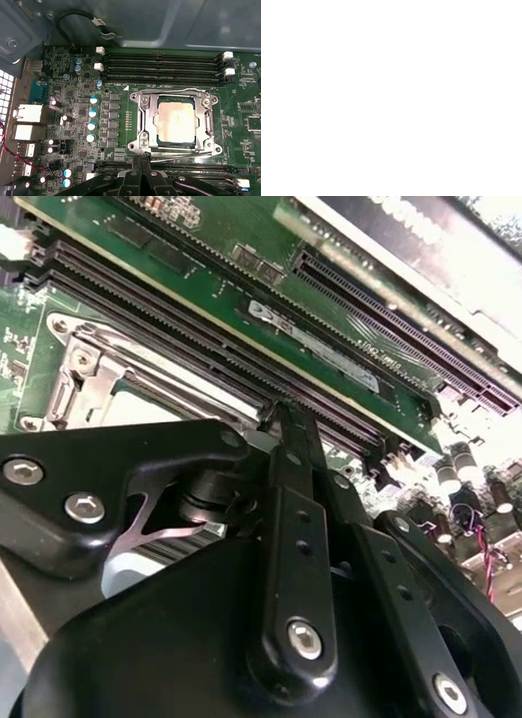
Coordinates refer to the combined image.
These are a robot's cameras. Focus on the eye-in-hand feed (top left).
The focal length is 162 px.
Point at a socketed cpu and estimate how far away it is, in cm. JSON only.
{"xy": [176, 122], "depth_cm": 17.7}
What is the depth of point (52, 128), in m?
0.18
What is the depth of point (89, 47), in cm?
20.5
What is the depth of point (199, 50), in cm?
20.5
